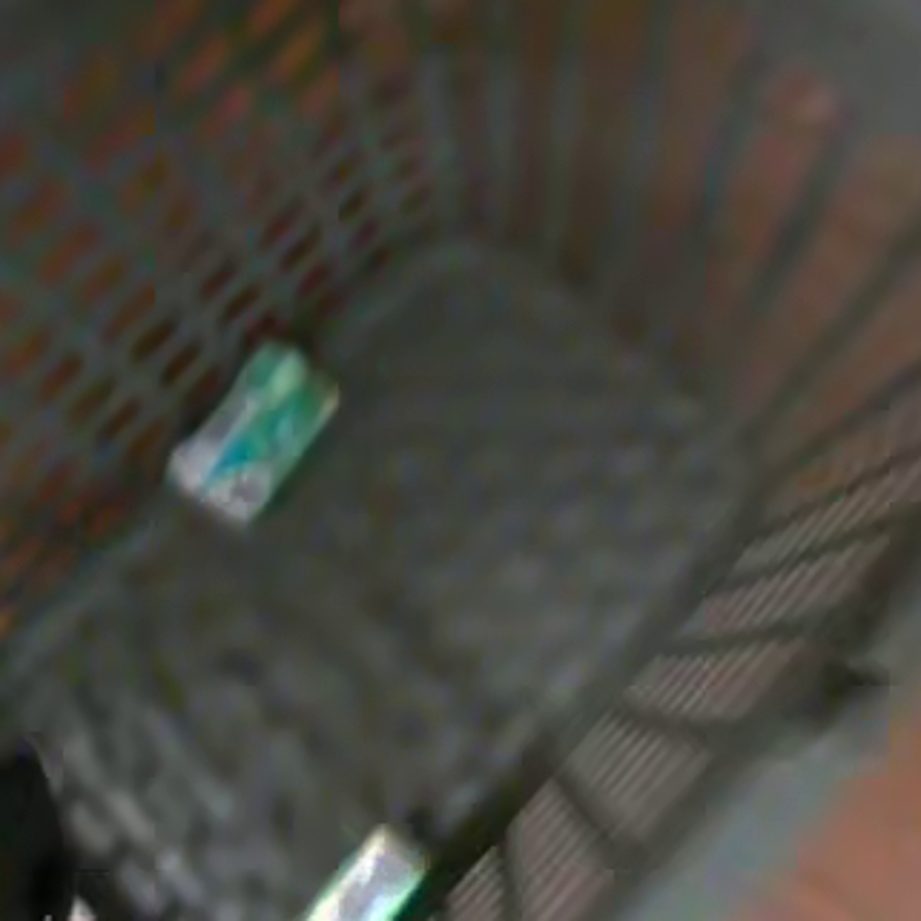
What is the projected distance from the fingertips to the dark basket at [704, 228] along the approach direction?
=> approx. 28 centimeters
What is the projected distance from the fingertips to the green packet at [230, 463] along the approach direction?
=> approx. 30 centimeters
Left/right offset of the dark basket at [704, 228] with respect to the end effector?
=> right 7 centimeters
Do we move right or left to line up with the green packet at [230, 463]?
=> left
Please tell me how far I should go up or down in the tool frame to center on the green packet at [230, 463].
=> down 11 centimeters
